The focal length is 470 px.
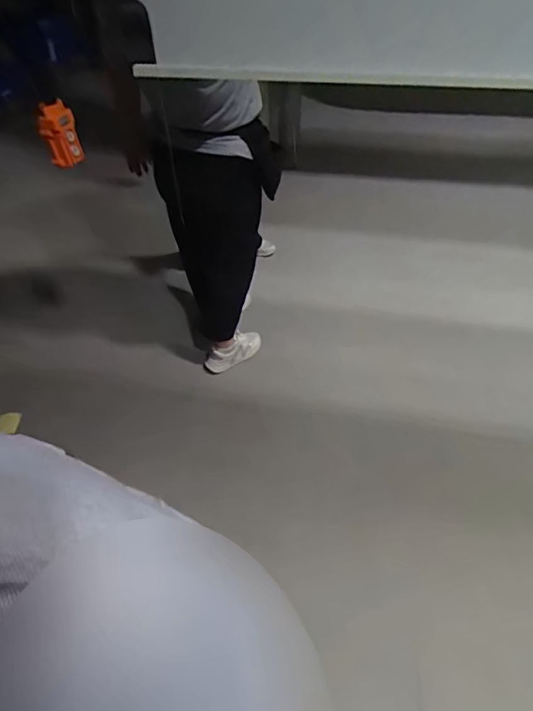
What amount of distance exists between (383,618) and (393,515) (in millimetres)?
317

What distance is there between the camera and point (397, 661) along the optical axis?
143.6 cm

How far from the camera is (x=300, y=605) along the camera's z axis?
4.920 ft

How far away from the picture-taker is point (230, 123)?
4.286 ft

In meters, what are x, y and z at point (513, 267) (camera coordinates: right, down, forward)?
(1.050, -0.373, 1.992)

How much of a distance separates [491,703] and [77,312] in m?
2.028

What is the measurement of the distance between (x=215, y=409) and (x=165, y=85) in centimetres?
109.7

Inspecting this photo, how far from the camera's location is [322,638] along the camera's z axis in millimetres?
1474

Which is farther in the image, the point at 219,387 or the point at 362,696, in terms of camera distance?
the point at 219,387

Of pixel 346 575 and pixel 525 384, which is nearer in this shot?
pixel 346 575

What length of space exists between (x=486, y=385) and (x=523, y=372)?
0.140m

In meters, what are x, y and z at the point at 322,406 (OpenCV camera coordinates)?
(0.199, 0.179, 1.654)

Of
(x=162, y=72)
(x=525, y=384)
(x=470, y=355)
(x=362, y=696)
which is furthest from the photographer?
(x=470, y=355)

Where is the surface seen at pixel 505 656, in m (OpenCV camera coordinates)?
(0.701, 0.882, 1.375)

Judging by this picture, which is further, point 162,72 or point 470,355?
point 470,355

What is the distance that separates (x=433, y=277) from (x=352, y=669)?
5.250ft

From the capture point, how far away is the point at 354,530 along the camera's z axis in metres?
1.544

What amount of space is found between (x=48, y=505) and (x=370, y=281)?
227.2 cm

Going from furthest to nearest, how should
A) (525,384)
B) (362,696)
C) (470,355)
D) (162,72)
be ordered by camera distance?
1. (470,355)
2. (525,384)
3. (362,696)
4. (162,72)

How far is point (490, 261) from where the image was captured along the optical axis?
2.082m

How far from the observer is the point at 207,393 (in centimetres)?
179.4

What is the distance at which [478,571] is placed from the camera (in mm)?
1434

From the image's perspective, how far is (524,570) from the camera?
143.7 centimetres
